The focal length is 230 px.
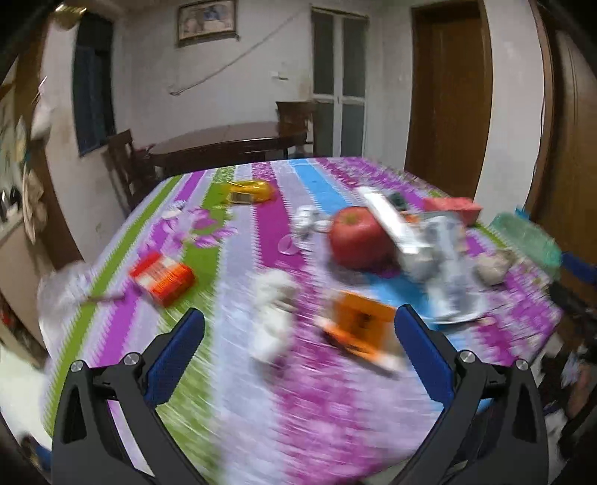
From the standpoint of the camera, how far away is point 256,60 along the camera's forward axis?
1591 millimetres

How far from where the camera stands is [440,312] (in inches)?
7.39

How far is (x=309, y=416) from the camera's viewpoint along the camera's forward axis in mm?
135

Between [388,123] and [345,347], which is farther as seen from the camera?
[388,123]

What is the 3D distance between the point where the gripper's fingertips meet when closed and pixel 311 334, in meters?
0.084

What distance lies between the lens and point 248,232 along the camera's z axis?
1.143ft

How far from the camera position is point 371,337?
181 millimetres

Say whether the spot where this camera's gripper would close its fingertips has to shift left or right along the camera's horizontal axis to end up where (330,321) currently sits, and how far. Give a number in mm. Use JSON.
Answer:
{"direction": "right", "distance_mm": 27}

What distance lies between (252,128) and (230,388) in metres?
1.630

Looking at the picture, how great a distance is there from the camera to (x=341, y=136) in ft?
7.656

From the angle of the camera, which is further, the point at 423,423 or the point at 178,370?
the point at 423,423

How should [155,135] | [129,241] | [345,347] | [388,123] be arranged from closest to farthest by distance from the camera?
[345,347], [129,241], [155,135], [388,123]

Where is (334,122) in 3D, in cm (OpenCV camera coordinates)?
(37.1, -135.6, 221.2)

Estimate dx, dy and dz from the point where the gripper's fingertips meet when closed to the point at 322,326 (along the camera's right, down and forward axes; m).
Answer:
(0.019, 0.033, 0.060)

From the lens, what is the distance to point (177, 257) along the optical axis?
297 millimetres

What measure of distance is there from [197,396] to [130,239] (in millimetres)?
333

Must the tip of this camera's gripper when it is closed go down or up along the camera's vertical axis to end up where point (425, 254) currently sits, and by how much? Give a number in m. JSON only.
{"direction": "up", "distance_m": 0.028}

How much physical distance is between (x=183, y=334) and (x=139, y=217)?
0.461 m

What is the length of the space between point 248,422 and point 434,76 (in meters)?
2.527

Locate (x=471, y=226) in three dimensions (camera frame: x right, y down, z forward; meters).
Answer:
(0.344, -0.042, 0.366)

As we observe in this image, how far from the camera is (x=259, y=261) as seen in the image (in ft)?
0.953

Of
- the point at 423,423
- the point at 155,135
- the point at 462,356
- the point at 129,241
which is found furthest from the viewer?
the point at 155,135

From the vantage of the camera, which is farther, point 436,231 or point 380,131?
point 380,131

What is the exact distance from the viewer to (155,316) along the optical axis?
0.687ft

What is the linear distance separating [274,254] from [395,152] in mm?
2328

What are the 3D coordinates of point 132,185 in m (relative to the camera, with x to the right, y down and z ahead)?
(-1.439, -0.529, 1.536)

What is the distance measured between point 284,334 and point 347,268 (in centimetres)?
13.0
